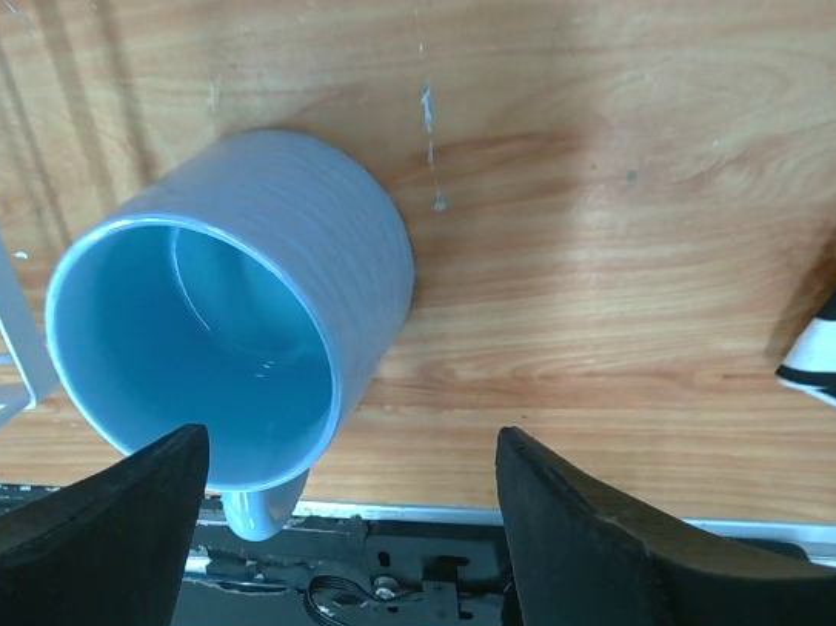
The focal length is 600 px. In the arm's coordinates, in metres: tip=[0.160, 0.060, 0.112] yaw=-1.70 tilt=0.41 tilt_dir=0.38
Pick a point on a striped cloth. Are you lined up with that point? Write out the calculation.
Striped cloth: pixel (830, 362)
Going straight down, the gripper lands at: (388, 350)
Error right in the image ≈ 0.144 m
Error up in the image ≈ -0.004 m
Image right, in the arm's axes = (cos(yaw), sin(yaw)) = (cos(-1.70), sin(-1.70)) = (-0.129, -0.992)
Image up, in the arm's axes = (-sin(yaw), cos(yaw)) = (0.992, -0.129)
Move = error right · image right + error up · image up = 0.144 · (-0.129, -0.992) + (-0.004) · (0.992, -0.129) = (-0.023, -0.142) m
Target = tip + move = (0.160, 0.060) + (-0.023, -0.142) = (0.137, -0.082) m
Length of the move = √((-0.023)² + (-0.142)²) = 0.144 m
Lined up (within 0.02 m)? 0.144 ≥ 0.02, so no
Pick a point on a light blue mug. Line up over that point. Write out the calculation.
Light blue mug: pixel (237, 303)
Going straight down, the gripper lands at: (388, 350)
Error right in the image ≈ -0.072 m
Error up in the image ≈ -0.009 m (measured parallel to the ground, though from here the point appears above the landing spot)
Image right, in the arm's axes = (cos(yaw), sin(yaw)) = (cos(-1.70), sin(-1.70)) = (-0.129, -0.992)
Image up, in the arm's axes = (-sin(yaw), cos(yaw)) = (0.992, -0.129)
Move = error right · image right + error up · image up = -0.072 · (-0.129, -0.992) + (-0.009) · (0.992, -0.129) = (0.000, 0.073) m
Target = tip + move = (0.160, 0.060) + (0.000, 0.073) = (0.160, 0.133) m
Length of the move = √(0.000² + 0.073²) = 0.073 m
Already lined up (within 0.02 m)? 0.073 ≥ 0.02, so no
